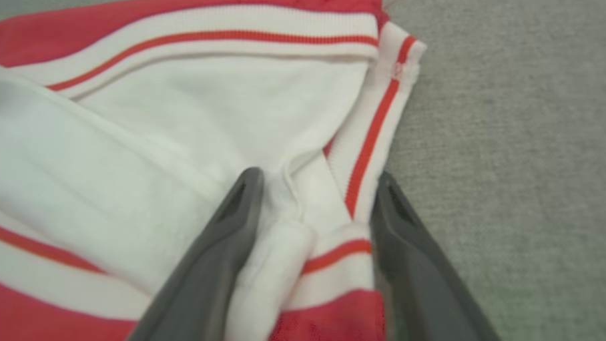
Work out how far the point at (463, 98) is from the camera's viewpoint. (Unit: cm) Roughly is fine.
About 10 cm.
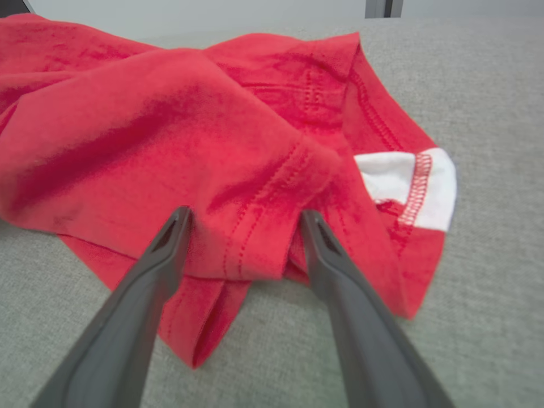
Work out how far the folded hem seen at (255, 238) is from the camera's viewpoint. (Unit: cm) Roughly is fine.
About 10 cm.
